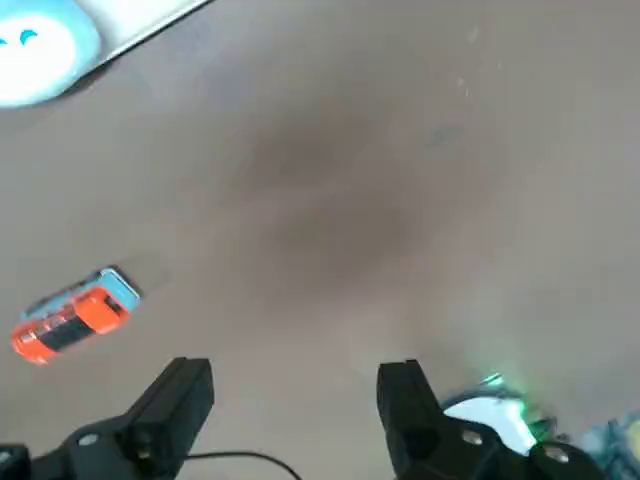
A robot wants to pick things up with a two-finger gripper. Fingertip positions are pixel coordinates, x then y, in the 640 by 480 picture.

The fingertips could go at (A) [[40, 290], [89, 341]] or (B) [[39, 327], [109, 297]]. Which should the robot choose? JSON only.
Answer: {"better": "A", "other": "too_narrow"}

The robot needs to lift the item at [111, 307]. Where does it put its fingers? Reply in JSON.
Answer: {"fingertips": [[46, 283], [99, 339]]}

